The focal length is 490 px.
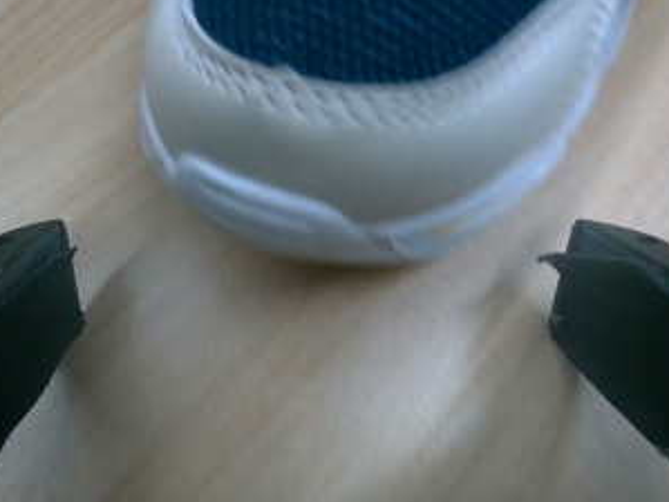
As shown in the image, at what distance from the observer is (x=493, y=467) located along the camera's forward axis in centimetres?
9.4

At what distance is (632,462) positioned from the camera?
9.8 centimetres

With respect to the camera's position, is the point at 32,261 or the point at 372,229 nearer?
the point at 32,261

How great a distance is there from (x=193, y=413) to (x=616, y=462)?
0.265 feet

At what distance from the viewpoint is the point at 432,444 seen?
0.311ft

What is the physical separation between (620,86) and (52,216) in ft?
0.46

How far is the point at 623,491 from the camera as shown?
0.10 meters

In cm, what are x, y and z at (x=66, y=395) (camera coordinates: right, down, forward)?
(-5.3, 2.9, 9.0)

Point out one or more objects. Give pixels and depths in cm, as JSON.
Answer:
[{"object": "cream toe cap", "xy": [365, 151], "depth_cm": 8.3}]

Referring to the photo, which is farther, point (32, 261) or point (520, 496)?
point (520, 496)

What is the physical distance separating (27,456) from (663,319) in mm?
108

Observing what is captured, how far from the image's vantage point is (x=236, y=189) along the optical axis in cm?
7.7

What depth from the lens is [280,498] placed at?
9.0 cm

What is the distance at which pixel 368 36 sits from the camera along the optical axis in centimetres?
7.5

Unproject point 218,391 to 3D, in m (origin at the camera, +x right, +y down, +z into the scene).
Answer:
(-0.023, 0.028, 0.094)

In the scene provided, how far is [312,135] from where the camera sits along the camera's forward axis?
0.245ft

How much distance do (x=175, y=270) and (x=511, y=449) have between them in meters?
0.07
